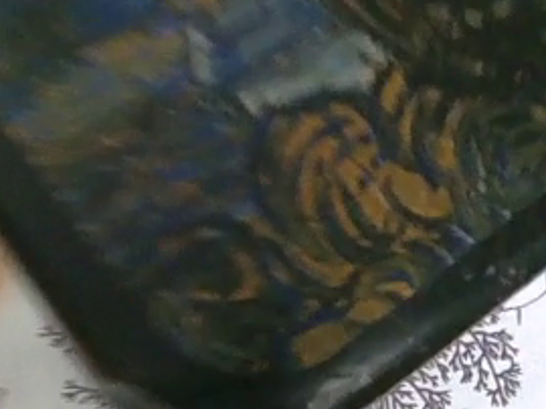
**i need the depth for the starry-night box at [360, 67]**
approximately 6.5 centimetres

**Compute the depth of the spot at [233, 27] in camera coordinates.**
approximately 6.5 centimetres

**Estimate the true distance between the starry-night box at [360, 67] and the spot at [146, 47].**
approximately 1.7 centimetres

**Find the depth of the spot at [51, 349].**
approximately 13.6 centimetres

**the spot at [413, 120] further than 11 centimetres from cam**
no

